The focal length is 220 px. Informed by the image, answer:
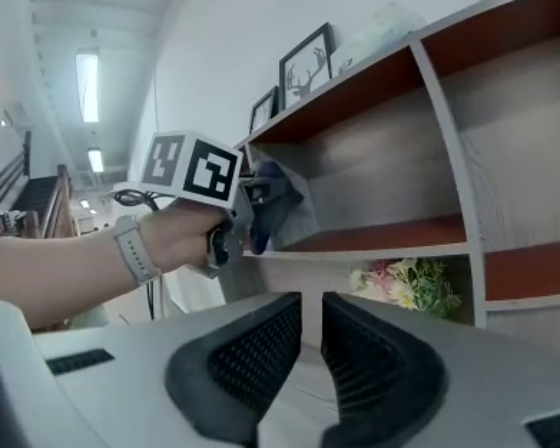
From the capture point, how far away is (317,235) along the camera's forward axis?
0.436 meters

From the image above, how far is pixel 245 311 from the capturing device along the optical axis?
93 millimetres

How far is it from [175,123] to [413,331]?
1.330 meters

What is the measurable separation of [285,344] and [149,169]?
0.203 m

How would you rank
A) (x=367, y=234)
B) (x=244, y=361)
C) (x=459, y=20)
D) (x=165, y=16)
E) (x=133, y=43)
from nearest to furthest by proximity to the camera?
1. (x=244, y=361)
2. (x=459, y=20)
3. (x=367, y=234)
4. (x=165, y=16)
5. (x=133, y=43)

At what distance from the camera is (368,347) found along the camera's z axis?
0.243 feet

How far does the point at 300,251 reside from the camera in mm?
352

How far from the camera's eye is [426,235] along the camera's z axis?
0.226m

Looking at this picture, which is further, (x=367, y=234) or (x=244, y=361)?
(x=367, y=234)

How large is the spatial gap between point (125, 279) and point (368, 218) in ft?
1.211

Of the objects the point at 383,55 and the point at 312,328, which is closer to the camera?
the point at 383,55

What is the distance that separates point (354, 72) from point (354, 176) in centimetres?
20.7

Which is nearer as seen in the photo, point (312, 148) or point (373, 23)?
point (373, 23)

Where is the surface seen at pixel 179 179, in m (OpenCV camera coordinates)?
(-0.091, -0.038, 0.188)

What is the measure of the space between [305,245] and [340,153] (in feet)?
0.606

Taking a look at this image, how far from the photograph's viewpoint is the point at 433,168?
26.7 cm

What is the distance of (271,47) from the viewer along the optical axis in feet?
1.458

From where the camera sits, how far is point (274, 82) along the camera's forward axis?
466mm

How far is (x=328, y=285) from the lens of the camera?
0.488 metres

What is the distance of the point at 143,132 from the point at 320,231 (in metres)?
2.182

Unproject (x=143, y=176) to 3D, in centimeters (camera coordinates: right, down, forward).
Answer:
(-14.2, -4.4, 20.7)

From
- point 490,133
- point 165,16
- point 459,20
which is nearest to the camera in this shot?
point 459,20

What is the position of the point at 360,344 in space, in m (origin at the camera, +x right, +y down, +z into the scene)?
(0.030, 0.050, 0.080)
